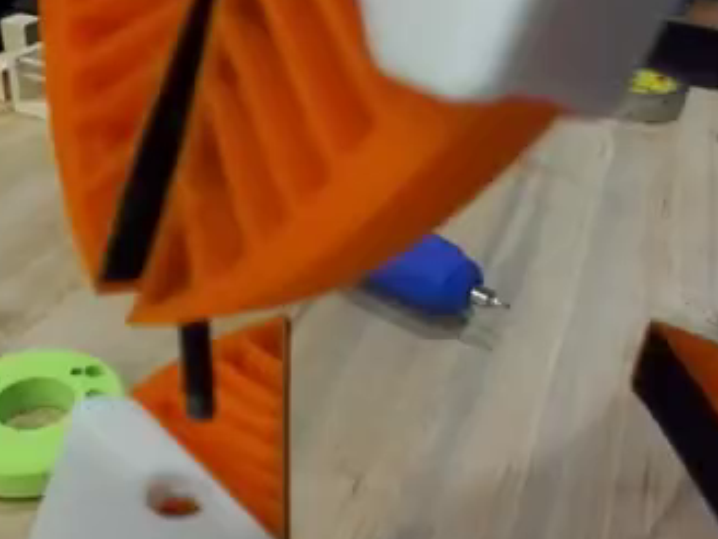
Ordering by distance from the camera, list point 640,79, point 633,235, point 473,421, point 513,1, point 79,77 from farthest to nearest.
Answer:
point 640,79
point 633,235
point 473,421
point 79,77
point 513,1

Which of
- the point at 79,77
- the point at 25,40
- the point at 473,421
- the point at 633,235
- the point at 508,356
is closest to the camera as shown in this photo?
the point at 79,77

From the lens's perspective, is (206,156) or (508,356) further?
(508,356)

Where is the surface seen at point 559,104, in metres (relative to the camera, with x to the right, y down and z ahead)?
(0.023, -0.019, 0.094)

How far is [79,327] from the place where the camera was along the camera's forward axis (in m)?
0.449

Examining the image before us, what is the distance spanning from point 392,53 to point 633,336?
1.474 feet

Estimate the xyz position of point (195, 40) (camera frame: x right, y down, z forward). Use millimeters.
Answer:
(-25, -35, 120)

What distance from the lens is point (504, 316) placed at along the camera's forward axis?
0.505m

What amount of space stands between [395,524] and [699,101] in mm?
682

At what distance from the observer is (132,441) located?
0.115m

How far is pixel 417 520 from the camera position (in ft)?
1.180

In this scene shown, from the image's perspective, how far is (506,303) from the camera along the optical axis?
51.5 centimetres

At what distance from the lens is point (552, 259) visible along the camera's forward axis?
22.36 inches

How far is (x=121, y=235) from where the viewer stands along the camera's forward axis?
0.132 metres

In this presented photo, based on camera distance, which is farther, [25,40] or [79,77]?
[25,40]

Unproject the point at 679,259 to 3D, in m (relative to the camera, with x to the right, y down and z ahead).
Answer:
(0.222, -0.007, 0.584)

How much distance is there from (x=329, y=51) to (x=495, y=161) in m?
0.025

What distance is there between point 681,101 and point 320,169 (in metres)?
0.802

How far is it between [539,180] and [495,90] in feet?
1.991

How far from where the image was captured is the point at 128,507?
107 mm

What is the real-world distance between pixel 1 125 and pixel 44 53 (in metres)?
0.604

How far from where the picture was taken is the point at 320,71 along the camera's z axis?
10.1cm

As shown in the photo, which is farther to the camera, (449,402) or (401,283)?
(401,283)
